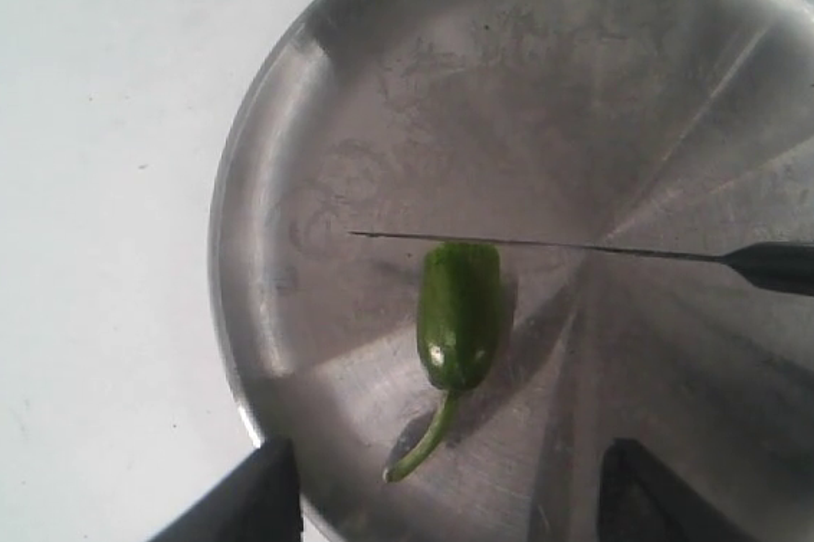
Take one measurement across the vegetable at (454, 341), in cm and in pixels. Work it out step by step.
Physical span ≈ 6.9 cm
Edges: (434, 451), (472, 243)
Span in the image = √((472 - 434)² + (451 - 243)²) = 211 px
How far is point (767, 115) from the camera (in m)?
0.260
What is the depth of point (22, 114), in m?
0.261
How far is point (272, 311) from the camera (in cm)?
24.1
